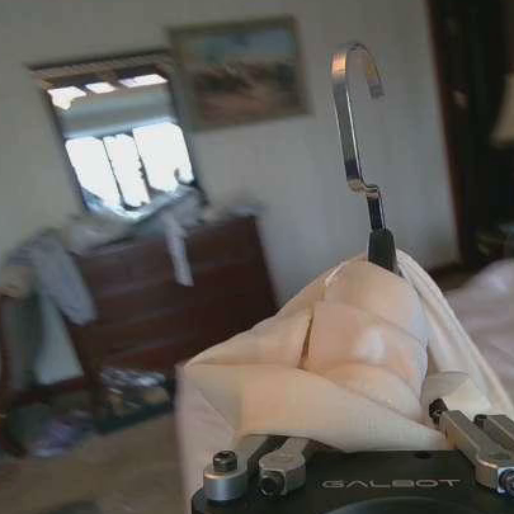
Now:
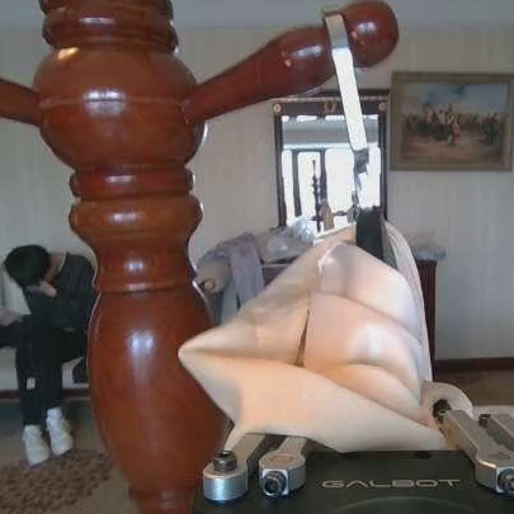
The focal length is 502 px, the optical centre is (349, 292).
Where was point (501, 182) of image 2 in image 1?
[304, 126]
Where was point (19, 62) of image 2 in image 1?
out of view
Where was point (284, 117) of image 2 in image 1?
[52, 91]
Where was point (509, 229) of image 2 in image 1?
[323, 170]
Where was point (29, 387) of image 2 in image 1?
out of view
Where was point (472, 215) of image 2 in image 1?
[285, 163]
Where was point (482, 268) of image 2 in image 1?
[308, 213]
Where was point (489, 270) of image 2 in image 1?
[314, 215]
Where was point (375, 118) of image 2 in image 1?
[160, 81]
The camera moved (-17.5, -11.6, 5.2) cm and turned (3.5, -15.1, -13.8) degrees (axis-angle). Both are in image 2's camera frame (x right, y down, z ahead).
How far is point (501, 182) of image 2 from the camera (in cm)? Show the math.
In image 1: (304, 126)
Lens distortion: small
Without the rotation = (304, 126) rotated by (-3.5, 15.1, 13.8) degrees = (473, 166)
Disparity in x = 473 - 501 = -28 px
Pixels from centre = 473 - 349 = 124 px
Depth = (focal length * move right - pixels from centre * move ahead) / disparity = (502 * (-17.5) - 124 * 5.2) / (-28) = (-8785 - 644.8) / (-28) = -9429.8 / (-28) = 336.8 cm
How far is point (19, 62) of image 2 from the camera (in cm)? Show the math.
In image 1: out of view, so can't triangulate
Estimated depth: about 303.8 cm
